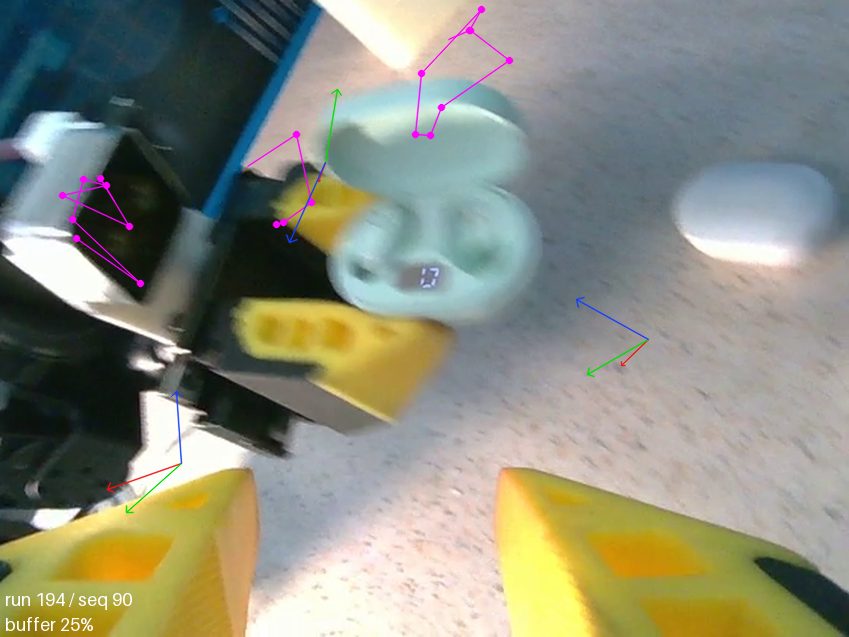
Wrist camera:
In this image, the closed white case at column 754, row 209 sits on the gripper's right.
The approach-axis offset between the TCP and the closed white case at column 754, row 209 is 6.6 in.
